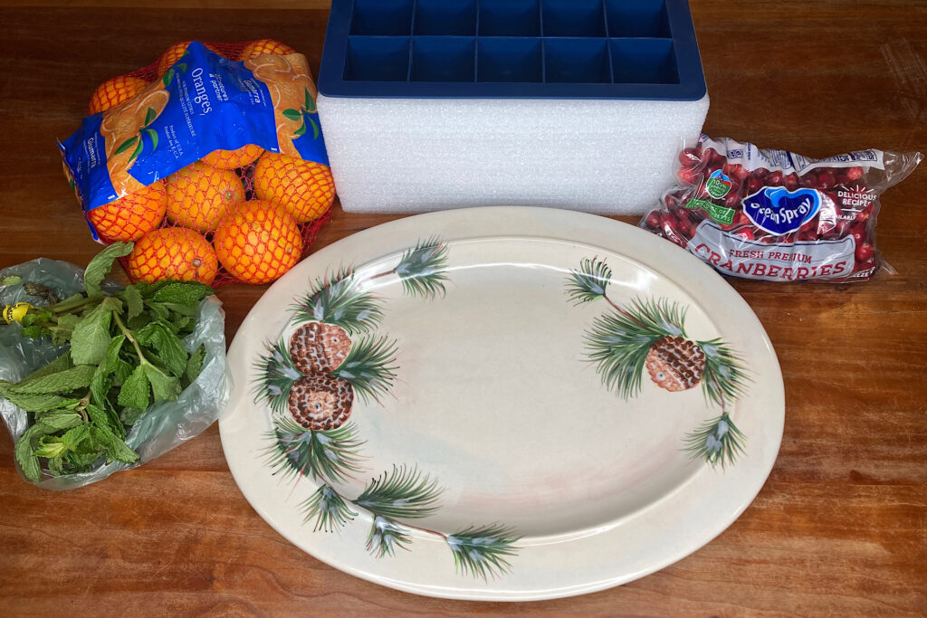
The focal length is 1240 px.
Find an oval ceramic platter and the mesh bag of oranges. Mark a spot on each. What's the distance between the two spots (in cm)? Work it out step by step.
Oval ceramic platter: at (502, 406), depth ≈ 96.3 cm
Mesh bag of oranges: at (205, 163), depth ≈ 101.0 cm
Difference across the image ≈ 31.0 cm
Depth difference = 101.0 - 96.3 = 4.7 cm
Distance = √(difference across the image² + depth difference²) = √(31.0² + 4.7²) = 31.4 cm
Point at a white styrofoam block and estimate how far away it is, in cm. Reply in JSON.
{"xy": [506, 152], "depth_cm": 99.9}
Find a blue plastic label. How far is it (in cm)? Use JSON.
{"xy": [195, 123], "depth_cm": 96.9}
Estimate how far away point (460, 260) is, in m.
1.02
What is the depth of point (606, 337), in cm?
99.3
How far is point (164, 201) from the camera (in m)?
1.00
